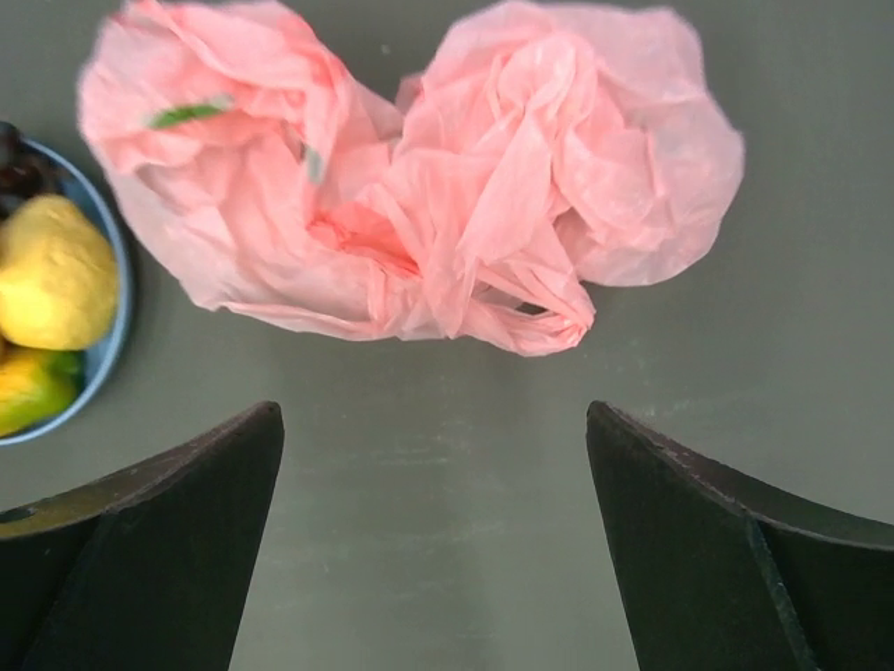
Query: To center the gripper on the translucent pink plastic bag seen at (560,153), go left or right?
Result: right
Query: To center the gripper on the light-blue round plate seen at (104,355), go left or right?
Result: left
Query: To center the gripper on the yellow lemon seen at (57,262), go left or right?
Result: left
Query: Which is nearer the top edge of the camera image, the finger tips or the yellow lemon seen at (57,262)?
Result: the yellow lemon seen at (57,262)
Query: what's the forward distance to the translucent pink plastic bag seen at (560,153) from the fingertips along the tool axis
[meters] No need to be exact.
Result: 0.12 m
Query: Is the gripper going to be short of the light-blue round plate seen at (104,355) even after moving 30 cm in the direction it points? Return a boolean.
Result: false
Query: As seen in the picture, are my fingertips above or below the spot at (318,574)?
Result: above
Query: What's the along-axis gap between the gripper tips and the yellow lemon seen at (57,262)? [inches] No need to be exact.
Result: 6 in
